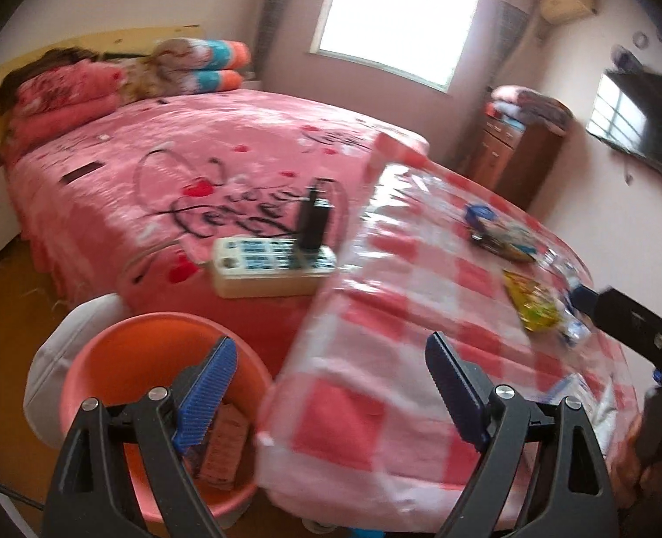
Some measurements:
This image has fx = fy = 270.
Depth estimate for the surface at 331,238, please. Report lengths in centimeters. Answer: 44.1 centimeters
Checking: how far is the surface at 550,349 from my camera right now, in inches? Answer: 9.5 inches
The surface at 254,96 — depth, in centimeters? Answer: 146.0 centimeters
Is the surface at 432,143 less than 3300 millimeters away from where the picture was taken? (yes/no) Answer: yes
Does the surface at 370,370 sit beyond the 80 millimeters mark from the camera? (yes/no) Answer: yes
